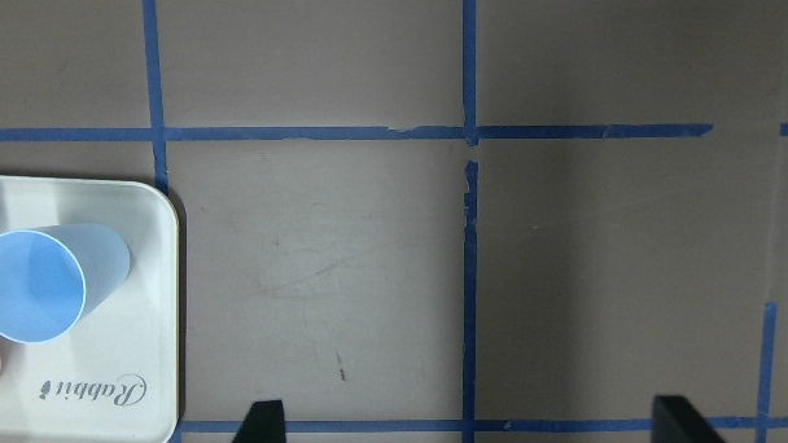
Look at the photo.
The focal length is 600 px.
1. To grab the tray @ <93, 390>, do I steer left or right?
Hmm, left.
2. The IKEA cup @ <58, 270>, relative to the gripper: left side or right side?
For the IKEA cup @ <58, 270>, it's left.
3. From the tips of the fingers, how far forward along the approach axis is the IKEA cup @ <58, 270>? Roughly is fine.
Roughly 292 mm.
